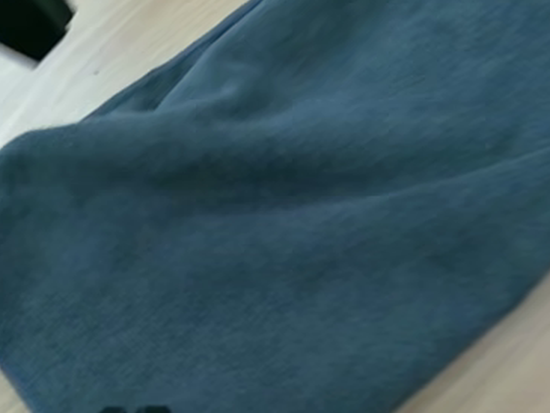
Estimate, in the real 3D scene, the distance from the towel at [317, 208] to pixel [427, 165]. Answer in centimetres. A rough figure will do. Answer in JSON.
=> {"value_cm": 6}
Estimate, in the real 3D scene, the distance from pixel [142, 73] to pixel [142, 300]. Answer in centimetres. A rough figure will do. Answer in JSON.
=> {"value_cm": 14}
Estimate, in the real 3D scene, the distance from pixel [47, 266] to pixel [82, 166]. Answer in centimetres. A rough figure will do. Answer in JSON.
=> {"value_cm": 5}
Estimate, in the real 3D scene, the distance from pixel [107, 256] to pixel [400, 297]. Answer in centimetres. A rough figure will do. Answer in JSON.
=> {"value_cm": 13}
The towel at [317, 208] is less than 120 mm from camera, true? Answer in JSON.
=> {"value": false}
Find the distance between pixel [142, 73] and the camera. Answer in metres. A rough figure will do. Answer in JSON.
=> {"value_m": 0.32}
